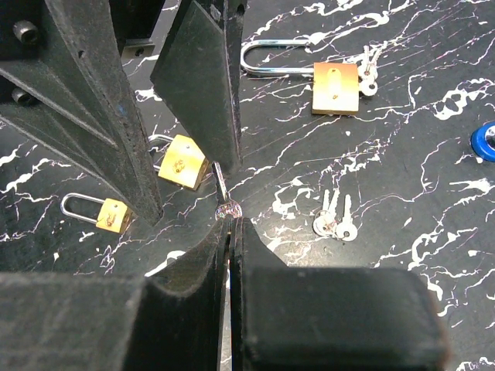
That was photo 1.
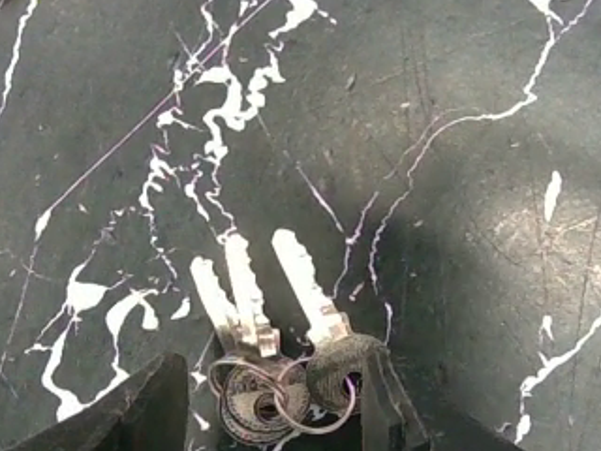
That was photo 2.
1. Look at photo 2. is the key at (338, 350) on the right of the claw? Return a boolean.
True
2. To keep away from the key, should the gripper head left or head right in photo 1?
left
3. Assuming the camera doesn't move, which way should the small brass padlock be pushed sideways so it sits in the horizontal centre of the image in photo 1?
left
